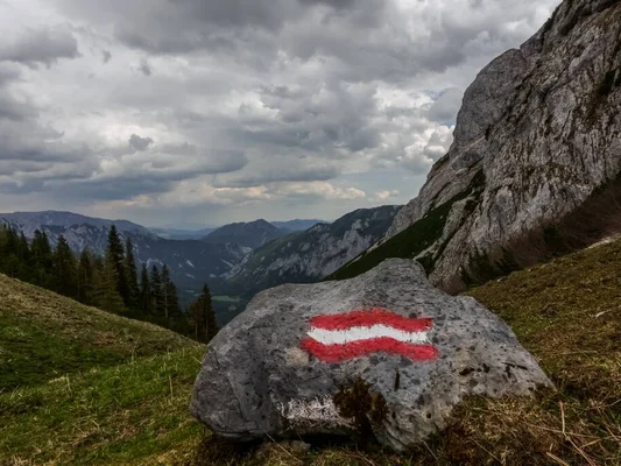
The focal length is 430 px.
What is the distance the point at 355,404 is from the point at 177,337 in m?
35.6

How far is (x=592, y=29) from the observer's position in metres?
61.2

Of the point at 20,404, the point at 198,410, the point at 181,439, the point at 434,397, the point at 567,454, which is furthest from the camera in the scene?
the point at 20,404

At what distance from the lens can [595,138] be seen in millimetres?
51718

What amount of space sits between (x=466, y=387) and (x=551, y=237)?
1985 inches

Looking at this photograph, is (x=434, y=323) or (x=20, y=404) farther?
(x=20, y=404)

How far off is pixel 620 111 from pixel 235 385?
6042 cm

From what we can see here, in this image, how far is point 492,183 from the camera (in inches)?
2944

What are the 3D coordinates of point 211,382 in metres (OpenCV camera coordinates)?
(-1.69, 2.57, 7.45)

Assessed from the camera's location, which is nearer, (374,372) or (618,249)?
(374,372)

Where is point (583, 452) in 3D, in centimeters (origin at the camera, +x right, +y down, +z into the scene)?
(288, 232, 443)

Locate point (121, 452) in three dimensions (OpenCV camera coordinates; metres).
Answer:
(-4.12, 4.81, 9.56)

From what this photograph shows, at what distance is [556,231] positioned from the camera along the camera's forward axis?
48656 mm

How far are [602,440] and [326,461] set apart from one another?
347 centimetres

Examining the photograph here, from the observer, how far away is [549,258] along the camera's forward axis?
1848 inches

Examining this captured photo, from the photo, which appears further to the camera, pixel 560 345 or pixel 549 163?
pixel 549 163

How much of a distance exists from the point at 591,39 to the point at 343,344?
72.6 metres

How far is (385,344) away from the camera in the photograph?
7048 mm

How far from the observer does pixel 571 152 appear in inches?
2161

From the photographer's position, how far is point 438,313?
7556 mm

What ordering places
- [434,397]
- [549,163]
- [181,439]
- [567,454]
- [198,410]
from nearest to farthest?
[567,454] → [434,397] → [198,410] → [181,439] → [549,163]

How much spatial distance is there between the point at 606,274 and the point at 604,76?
174 ft

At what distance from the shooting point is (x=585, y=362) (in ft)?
21.6
